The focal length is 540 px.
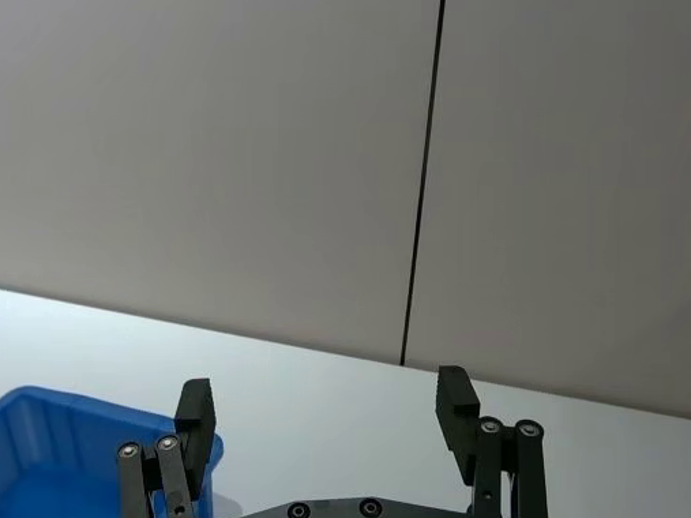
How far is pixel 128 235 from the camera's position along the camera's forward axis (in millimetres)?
605

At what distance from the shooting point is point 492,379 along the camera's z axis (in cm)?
55.8

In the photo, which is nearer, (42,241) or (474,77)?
(474,77)

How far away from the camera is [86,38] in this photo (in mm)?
525

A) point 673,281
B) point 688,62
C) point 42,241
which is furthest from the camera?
point 42,241

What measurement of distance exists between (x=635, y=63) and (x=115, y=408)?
47.0 cm

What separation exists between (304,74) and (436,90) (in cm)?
12.0

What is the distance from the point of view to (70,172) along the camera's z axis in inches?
23.30

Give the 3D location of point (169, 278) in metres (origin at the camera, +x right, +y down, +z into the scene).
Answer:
(-0.205, 0.023, 0.614)

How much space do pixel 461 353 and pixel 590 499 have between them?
0.567ft

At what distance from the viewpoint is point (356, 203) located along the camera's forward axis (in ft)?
1.71

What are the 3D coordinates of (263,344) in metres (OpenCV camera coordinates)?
(-0.091, 0.095, 0.594)

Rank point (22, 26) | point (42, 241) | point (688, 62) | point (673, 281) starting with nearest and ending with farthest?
point (688, 62)
point (673, 281)
point (22, 26)
point (42, 241)

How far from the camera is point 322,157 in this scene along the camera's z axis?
51.3 centimetres

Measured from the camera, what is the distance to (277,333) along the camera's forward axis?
1.979ft

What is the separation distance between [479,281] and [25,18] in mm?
537

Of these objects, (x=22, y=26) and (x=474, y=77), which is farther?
(x=22, y=26)

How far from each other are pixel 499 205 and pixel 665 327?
7.17 inches

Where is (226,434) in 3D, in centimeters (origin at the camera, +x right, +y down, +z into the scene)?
(-10.4, 15.4, 46.7)

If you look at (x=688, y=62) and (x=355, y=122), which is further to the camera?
(x=355, y=122)

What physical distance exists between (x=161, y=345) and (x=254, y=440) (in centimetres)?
18.3

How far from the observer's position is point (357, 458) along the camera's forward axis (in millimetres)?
449

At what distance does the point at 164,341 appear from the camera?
0.59m
